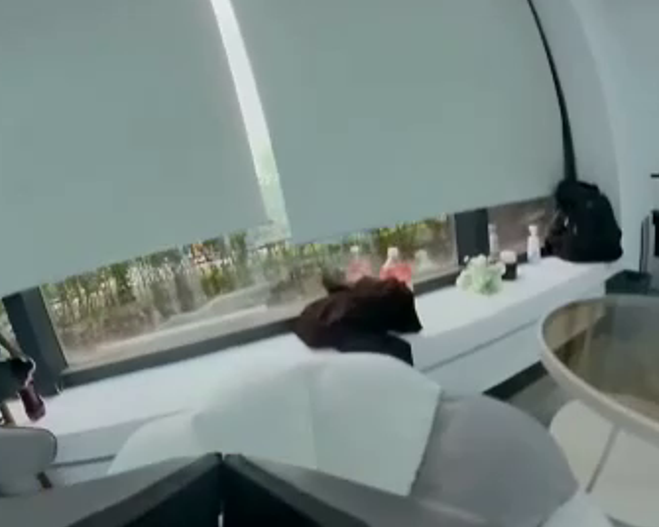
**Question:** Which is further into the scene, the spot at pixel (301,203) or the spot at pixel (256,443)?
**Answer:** The spot at pixel (301,203)

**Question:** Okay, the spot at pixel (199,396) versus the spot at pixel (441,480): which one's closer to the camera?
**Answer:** The spot at pixel (441,480)

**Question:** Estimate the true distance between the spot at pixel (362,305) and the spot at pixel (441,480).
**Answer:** 47.4 centimeters

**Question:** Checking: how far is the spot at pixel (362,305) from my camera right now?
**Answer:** 82.3 centimeters

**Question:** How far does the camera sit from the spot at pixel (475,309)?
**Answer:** 100.9 centimeters

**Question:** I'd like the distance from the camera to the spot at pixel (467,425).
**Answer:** 46.4 centimeters

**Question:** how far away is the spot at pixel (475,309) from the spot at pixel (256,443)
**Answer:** 82.9 centimeters

